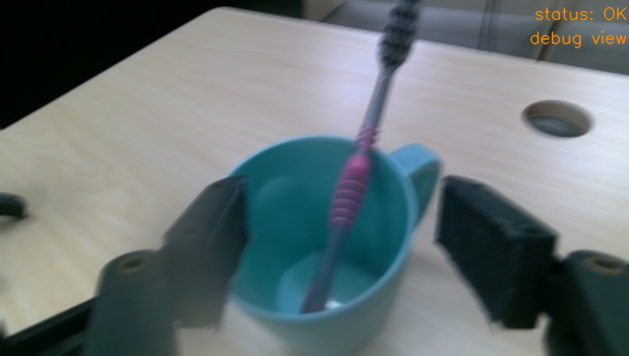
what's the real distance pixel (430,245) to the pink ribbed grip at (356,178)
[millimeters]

~110 mm

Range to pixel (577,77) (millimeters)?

~306 mm

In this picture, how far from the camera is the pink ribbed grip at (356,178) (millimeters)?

~140 mm

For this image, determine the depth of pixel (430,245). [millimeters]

~219 mm

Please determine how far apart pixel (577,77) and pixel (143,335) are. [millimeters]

~397 mm

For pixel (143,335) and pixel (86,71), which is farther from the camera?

pixel (86,71)

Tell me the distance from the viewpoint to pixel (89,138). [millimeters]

~369 mm

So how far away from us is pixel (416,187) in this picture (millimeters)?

~169 mm

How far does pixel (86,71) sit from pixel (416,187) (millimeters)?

~999 mm

